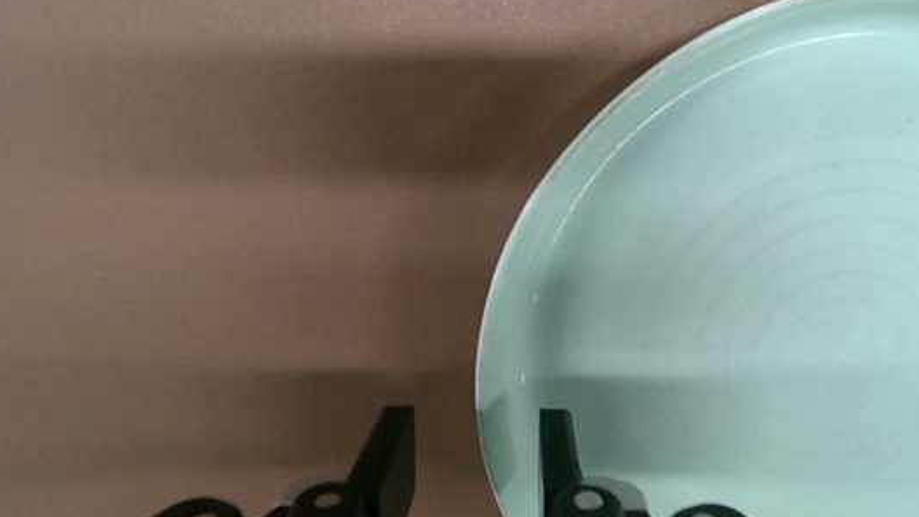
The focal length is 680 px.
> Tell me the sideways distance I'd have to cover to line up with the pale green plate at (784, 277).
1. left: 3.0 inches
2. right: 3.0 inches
2. right: 3.0 inches
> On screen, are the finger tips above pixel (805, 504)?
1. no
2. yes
2. yes
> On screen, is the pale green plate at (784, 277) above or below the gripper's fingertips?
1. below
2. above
2. above
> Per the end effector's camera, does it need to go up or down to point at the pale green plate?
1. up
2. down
1. up
